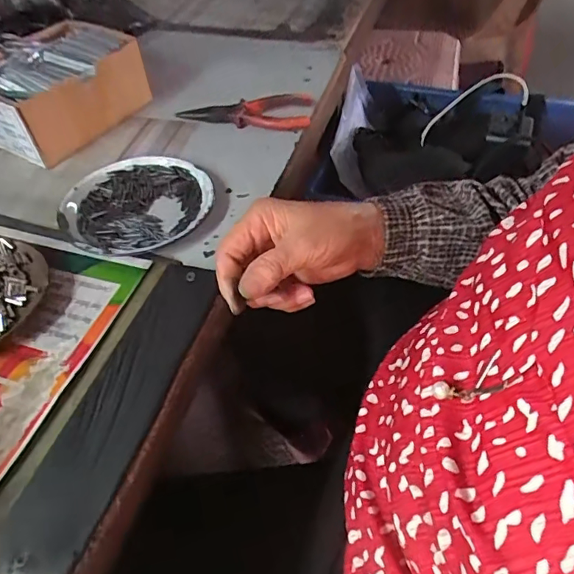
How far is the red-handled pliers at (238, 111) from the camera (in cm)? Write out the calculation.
Edges: (176, 115), (310, 116)
Physical size across the line of sight ≈ 14.8 cm
Size in the image = sqrt((310 - 176)^2 + (116 - 115)^2) = 134 px
Focal length ≈ 500 px
Distance from the camera = focal length * physical size / size in the image = 500 * 14.8 / 134 = 55.2 cm
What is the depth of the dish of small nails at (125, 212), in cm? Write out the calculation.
Edges: (61, 230), (212, 180)
Physical size across the line of sight ≈ 14.7 cm
Size in the image = sqrt((212 - 61)^2 + (230 - 180)^2) = 159 px
Distance from the camera = focal length * physical size / size in the image = 500 * 14.7 / 159 = 46.2 cm
